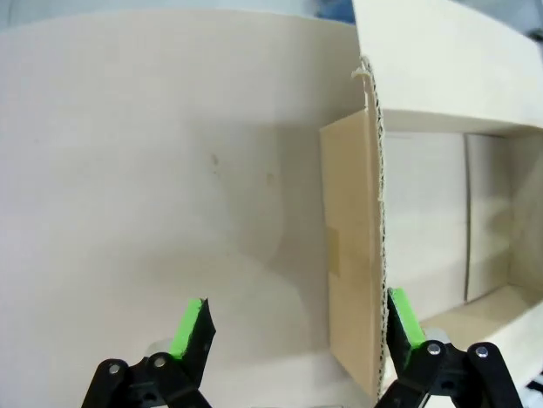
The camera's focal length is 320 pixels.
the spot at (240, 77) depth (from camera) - 30.5 centimetres
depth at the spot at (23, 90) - 24.7 centimetres
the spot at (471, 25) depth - 26.2 centimetres
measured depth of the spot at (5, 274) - 24.5 centimetres
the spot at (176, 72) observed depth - 28.9 centimetres
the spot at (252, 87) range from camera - 30.8 centimetres
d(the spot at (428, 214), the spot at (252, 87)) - 26.0 centimetres
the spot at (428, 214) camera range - 36.6 centimetres
